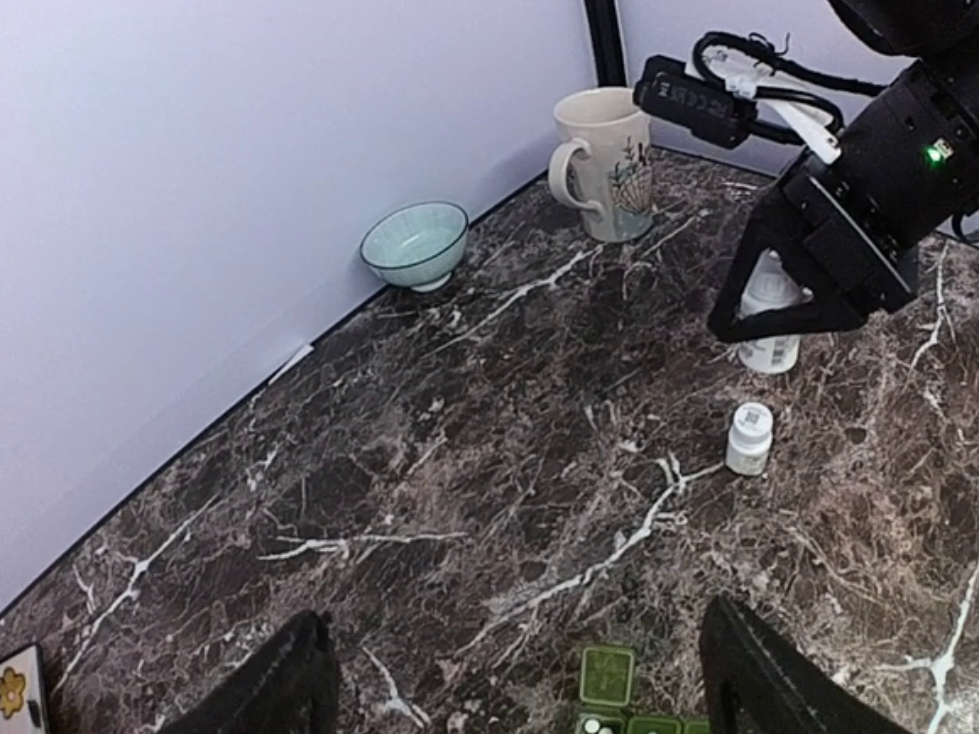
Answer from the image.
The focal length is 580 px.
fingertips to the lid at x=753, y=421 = 0.29 metres.
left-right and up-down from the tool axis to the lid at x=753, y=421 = Right by 0.15 metres / down by 0.10 metres.
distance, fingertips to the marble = 0.33 metres.
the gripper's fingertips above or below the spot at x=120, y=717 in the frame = Above.
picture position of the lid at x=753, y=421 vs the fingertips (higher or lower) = Higher.
